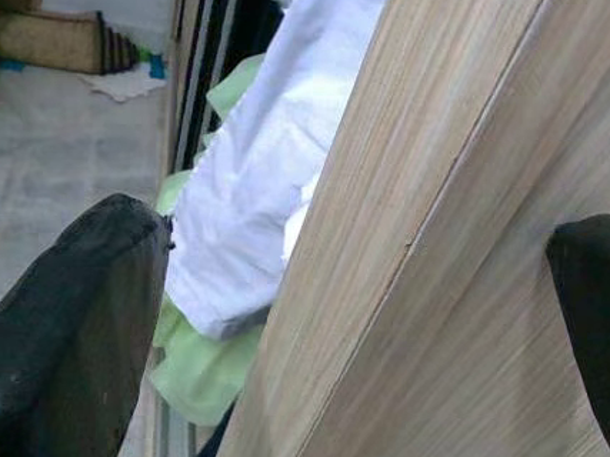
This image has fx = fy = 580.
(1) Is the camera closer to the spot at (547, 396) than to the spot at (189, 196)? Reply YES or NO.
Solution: YES
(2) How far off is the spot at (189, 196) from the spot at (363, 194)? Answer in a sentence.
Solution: It's about 55.1 cm.
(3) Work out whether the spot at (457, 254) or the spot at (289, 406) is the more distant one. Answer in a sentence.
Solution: It's the spot at (289, 406).
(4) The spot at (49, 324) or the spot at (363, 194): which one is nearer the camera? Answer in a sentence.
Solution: The spot at (49, 324) is in front.
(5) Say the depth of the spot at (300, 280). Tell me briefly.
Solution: 12.8 cm or so.
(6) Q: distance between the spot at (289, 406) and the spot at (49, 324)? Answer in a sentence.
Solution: It comes to 7.8 cm.
